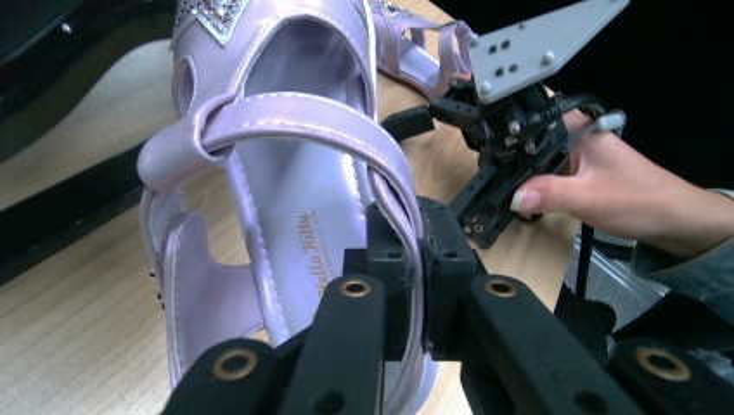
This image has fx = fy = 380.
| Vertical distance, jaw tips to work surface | 5.1 inches. |
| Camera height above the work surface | 8.6 inches. |
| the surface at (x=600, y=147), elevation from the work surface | 4.0 inches. |
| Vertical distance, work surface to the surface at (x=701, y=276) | 2.9 inches. |
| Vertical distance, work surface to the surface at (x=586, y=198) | 3.3 inches. |
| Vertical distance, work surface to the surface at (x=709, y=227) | 3.9 inches. |
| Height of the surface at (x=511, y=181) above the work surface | 2.7 inches. |
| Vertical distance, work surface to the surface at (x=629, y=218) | 3.3 inches. |
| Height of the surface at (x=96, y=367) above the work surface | 0.0 inches. |
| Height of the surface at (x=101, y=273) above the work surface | 0.0 inches. |
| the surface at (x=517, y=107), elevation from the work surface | 4.2 inches. |
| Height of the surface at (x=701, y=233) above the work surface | 3.7 inches. |
